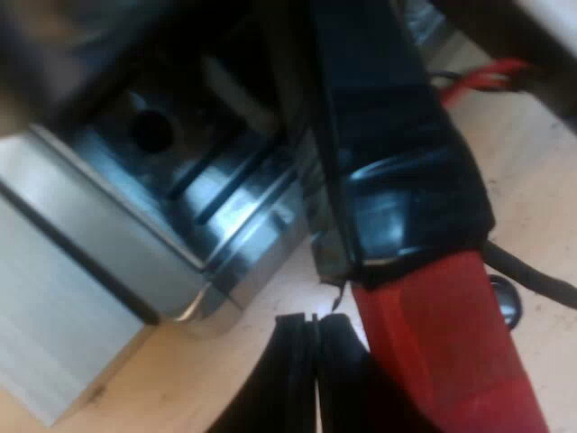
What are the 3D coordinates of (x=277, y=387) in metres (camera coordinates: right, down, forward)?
(-0.003, 0.025, 0.086)

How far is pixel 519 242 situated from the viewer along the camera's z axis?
1.002 feet

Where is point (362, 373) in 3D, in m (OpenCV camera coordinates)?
(0.011, 0.023, 0.089)

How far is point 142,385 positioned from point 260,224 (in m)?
0.101

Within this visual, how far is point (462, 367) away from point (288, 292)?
0.636 ft

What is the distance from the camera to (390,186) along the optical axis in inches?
3.71

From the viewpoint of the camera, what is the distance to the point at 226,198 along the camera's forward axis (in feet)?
0.740

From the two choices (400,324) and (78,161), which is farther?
(78,161)

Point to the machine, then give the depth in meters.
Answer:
(180,207), 0.221 meters

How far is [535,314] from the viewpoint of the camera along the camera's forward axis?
0.299 metres

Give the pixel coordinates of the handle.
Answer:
(407, 180)

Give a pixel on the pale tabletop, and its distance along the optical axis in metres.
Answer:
(532,207), 0.311 metres

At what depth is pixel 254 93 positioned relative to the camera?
235 mm

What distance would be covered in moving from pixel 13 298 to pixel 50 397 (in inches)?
1.59

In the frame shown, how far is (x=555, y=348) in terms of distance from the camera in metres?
0.298

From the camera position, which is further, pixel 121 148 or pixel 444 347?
pixel 121 148

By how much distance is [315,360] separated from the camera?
0.104 m

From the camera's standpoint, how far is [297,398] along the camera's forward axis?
83mm

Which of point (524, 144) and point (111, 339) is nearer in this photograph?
point (111, 339)

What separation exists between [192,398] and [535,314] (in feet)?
0.613
